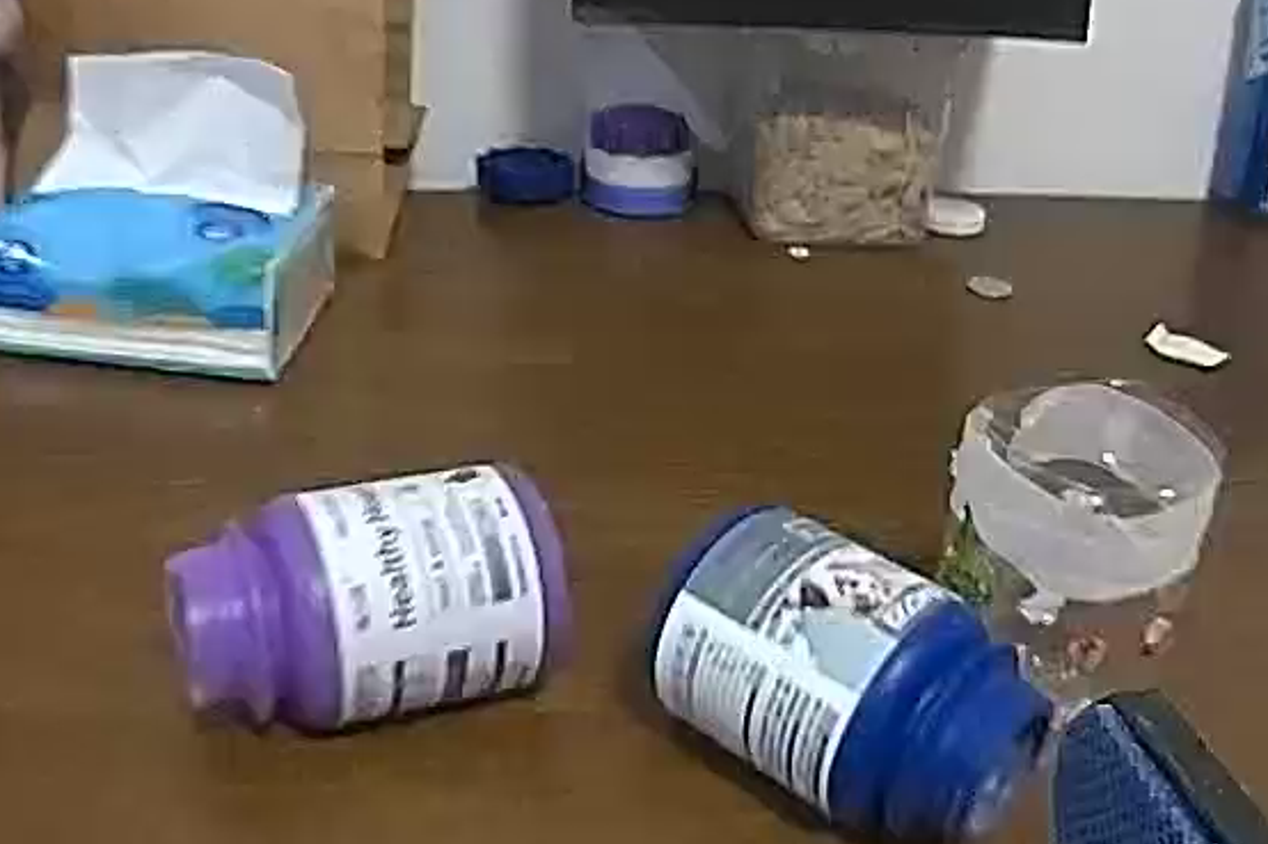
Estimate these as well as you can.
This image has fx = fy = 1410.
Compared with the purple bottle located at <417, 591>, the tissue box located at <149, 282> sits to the left in the photo.
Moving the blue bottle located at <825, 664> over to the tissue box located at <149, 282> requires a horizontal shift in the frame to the left.
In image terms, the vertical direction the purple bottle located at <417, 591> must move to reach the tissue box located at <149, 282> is up.
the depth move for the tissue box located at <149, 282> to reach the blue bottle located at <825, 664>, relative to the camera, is closer
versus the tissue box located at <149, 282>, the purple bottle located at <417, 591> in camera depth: closer
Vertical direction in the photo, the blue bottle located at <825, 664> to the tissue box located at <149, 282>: up.
